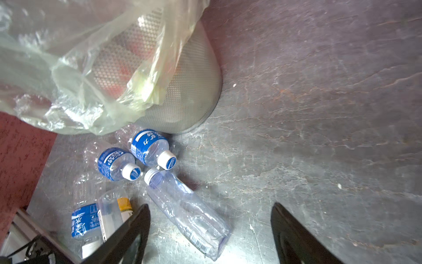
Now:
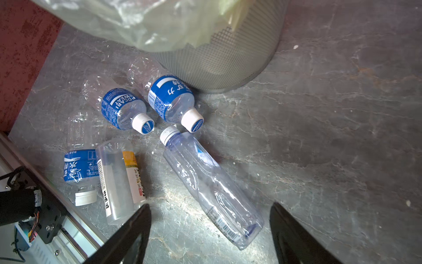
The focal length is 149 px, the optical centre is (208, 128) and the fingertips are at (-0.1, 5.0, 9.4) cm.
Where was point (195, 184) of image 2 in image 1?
[172, 212]
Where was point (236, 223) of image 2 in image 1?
[206, 237]
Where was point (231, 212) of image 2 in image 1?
[201, 228]
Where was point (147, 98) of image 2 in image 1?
[131, 151]
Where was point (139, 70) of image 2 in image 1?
[125, 130]
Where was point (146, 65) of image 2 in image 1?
[129, 125]
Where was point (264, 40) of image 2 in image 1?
[203, 88]
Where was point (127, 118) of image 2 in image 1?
[119, 170]
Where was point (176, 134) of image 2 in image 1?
[156, 174]
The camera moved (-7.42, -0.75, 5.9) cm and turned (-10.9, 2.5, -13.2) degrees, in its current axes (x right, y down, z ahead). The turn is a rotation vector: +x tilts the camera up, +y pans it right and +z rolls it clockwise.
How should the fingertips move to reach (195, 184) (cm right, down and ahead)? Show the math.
In image 1: (172, 212)
Lens distortion: small
With the camera's turn undone = (172, 212) rotated by (10.9, -2.5, 13.2) degrees = (154, 169)
Disparity in x = 154 - 195 = -41 px
Pixels from centre = 154 - 208 = -54 px
Depth = (focal length * move right - pixels from centre * move ahead) / disparity = (149 * (-7.42) - (-54) * 5.9) / (-41) = (-1105.58 - (-318.6)) / (-41) = -786.98 / (-41) = 19.2 cm
Right of the camera: about -1.7 cm
Down from the camera: about 6.9 cm
From the fingertips = (right, down, depth) - fingertips = (-1.7, 6.9, 19.2) - (-0.1, 5.0, 9.4) = (-1.6, 1.9, 9.8) cm
Between the fingers? no
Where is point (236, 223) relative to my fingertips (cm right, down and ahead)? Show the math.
In image 1: (206, 237)
Lens distortion: small
With the camera's turn undone = (206, 237) rotated by (10.9, -2.5, 13.2) degrees = (181, 195)
Disparity in x = 181 - 236 = -55 px
Pixels from centre = 181 - 208 = -27 px
Depth = (focal length * move right - pixels from centre * move ahead) / disparity = (149 * (-7.42) - (-27) * 5.9) / (-55) = (-1105.58 - (-159.3)) / (-55) = -946.28 / (-55) = 17.2 cm
Right of the camera: about 3.3 cm
Down from the camera: about 10.3 cm
From the fingertips = (right, down, depth) - fingertips = (3.3, 10.3, 17.2) - (-0.1, 5.0, 9.4) = (3.4, 5.3, 7.8) cm
Between the fingers? no
